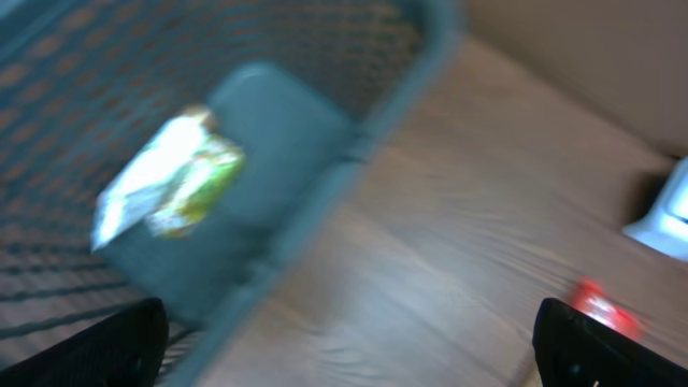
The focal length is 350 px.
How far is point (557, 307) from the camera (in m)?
0.08
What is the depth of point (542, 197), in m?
0.54
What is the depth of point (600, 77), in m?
0.55
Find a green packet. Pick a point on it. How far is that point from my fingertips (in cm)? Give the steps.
Where the fingertips would meet: pixel (341, 317), depth ≈ 9.5 cm
Green packet: pixel (204, 177), depth ≈ 45.8 cm
Ahead = object depth - fingertip depth = 45.8 - 9.5 = 36.3 cm
Right of the fingertips ≈ -18.4 cm
Down from the fingertips ≈ -5.5 cm
Total distance = √(ahead² + right² + down²) = √(36.3² + (-18.4)² + (-5.5)²) = 41.1 cm
